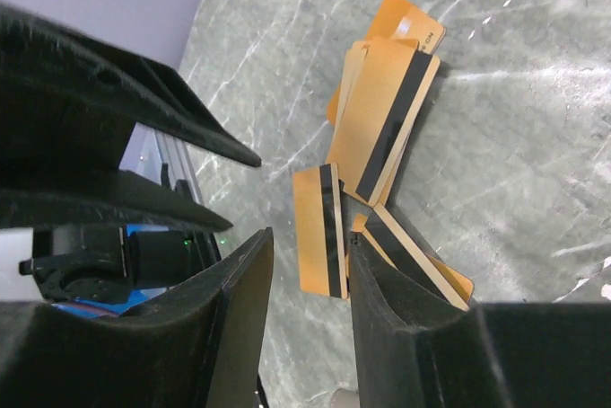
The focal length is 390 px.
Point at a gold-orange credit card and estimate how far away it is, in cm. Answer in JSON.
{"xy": [315, 181], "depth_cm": 26.5}
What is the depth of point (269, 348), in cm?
31.3
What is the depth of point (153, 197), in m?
0.208
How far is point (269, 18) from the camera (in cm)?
34.4
